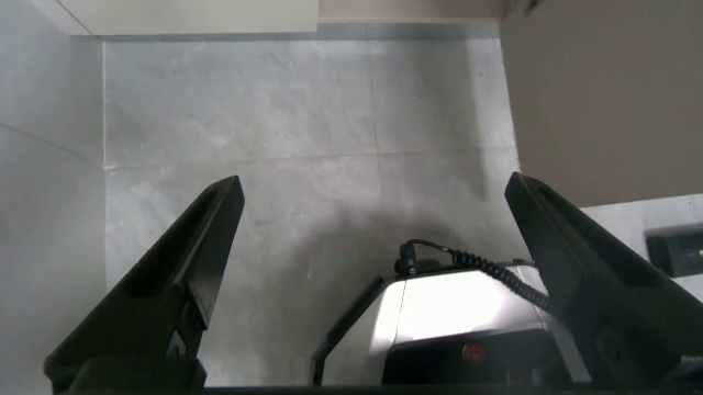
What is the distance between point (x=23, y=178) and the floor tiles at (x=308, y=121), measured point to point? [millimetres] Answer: 477 mm
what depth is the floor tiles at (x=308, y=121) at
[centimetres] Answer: 76.7 cm
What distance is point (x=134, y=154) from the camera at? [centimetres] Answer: 71.2 cm
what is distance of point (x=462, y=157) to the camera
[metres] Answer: 0.824 m
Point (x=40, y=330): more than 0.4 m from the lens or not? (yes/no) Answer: Yes
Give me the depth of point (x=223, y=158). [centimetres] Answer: 73.9 cm
